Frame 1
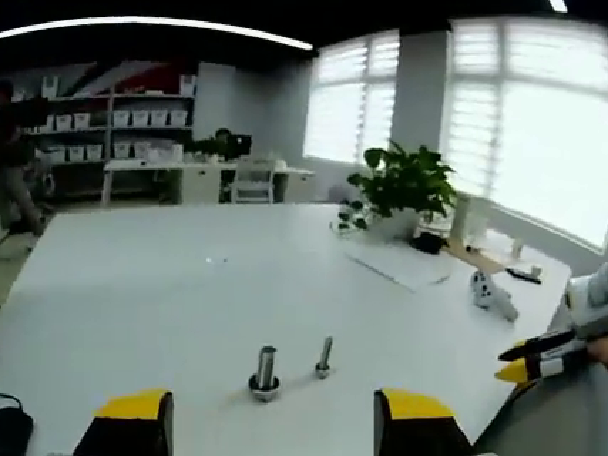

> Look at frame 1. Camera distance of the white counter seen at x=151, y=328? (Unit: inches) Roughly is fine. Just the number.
15
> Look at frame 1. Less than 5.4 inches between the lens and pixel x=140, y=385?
nope
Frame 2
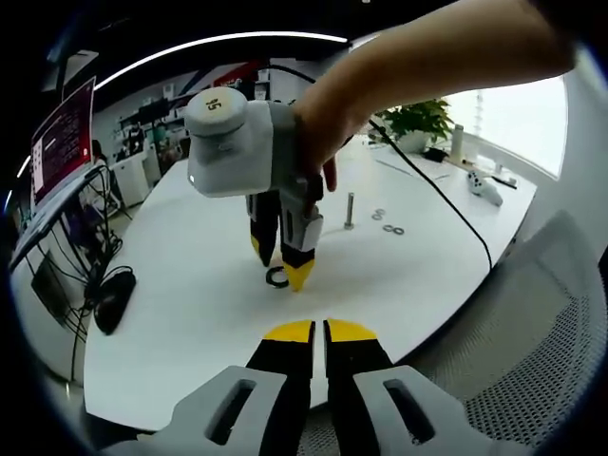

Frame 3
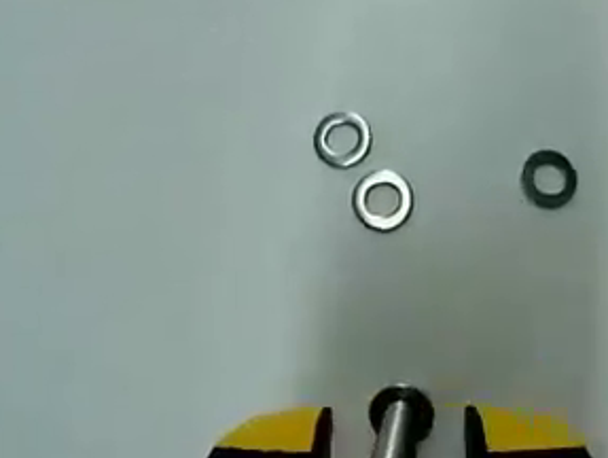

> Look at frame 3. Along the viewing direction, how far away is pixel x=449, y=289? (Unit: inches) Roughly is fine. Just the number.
5
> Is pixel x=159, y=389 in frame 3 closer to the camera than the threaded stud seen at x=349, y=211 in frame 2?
yep
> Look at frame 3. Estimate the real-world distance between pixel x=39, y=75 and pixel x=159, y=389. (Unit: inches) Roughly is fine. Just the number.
7
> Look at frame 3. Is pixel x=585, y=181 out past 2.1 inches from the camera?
yep
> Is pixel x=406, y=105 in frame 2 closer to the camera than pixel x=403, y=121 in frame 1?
yep
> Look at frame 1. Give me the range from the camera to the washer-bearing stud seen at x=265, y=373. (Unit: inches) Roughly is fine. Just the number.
12
